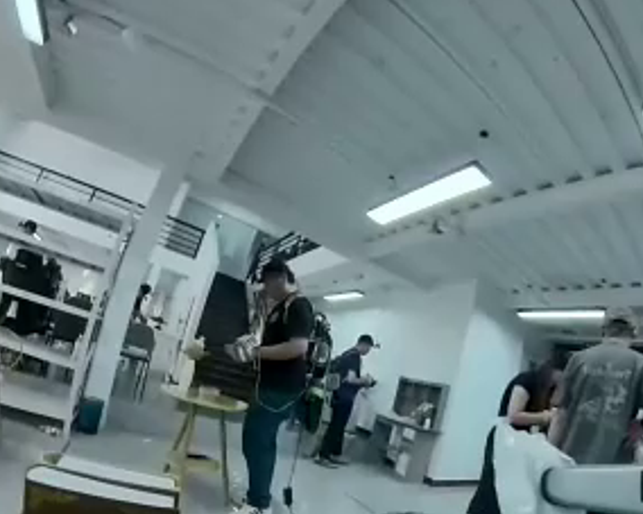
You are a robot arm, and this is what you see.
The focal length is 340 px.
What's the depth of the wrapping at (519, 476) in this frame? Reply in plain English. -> It's roughly 0.16 meters from the lens.
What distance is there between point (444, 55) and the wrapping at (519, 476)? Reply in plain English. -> Roughly 2.20 meters.
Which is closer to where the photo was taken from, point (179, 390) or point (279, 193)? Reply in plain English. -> Point (179, 390) is closer.
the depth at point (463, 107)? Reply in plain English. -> Estimated at 2.12 meters.
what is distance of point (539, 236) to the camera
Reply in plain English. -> 2.99 meters, roughly.
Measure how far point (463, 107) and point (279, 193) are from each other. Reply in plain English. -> About 2.35 meters, straight-line.
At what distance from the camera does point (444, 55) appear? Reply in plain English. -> 1.84 meters.
